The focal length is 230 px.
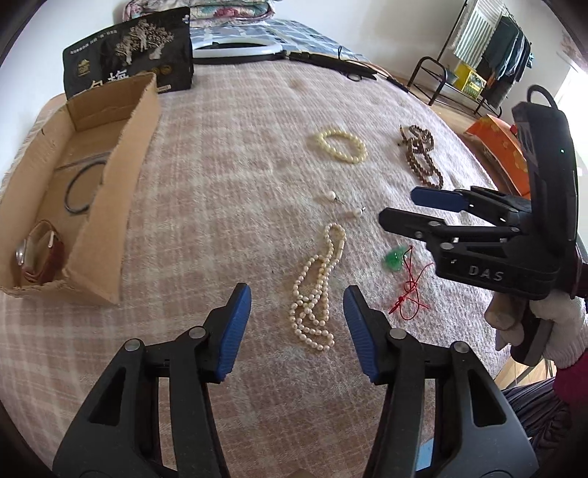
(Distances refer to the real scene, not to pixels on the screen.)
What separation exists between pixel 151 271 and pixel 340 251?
149mm

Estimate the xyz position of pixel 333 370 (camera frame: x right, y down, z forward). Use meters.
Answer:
(0.027, 0.095, 0.133)

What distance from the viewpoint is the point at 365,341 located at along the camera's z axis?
0.254ft

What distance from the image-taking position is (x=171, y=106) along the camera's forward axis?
24.6 centimetres

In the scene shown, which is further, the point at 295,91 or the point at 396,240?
the point at 295,91

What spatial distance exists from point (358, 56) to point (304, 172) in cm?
72.3

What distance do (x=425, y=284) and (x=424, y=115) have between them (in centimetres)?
39.4

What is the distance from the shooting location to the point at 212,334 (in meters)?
0.073

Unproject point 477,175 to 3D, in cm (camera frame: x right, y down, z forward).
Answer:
(34.7, -10.6, 31.6)

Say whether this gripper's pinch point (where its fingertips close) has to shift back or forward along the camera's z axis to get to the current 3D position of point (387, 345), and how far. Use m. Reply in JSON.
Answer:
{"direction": "back", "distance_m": 0.061}

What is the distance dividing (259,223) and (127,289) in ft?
0.390

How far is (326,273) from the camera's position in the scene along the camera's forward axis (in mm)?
167

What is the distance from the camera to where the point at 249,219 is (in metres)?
0.179

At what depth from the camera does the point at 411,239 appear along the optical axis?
201 mm

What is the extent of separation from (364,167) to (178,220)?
0.198m

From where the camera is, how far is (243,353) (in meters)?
0.130

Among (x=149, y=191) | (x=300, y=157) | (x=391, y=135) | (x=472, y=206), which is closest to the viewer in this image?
(x=472, y=206)

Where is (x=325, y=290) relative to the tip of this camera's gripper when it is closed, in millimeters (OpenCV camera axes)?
(23, 8, 31)

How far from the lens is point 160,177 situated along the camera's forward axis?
0.184 metres

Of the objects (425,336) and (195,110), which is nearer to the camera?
(425,336)

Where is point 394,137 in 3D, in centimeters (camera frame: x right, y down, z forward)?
(14.7, -14.0, 29.3)

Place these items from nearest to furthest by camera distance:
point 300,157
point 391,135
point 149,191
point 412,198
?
point 149,191 → point 412,198 → point 300,157 → point 391,135

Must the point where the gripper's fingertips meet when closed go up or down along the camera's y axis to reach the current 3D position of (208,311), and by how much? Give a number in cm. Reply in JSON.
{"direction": "down", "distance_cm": 2.0}

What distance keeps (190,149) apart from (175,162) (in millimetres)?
22

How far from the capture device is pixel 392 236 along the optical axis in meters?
0.200

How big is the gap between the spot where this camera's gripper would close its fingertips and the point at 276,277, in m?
0.032

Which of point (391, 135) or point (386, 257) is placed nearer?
point (386, 257)
